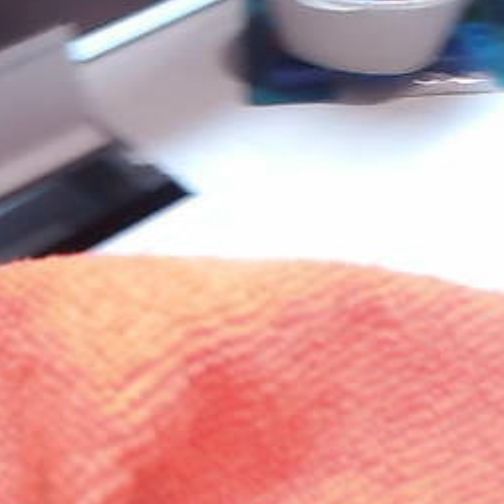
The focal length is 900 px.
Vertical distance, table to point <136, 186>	0.0 in
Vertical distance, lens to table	10.4 in
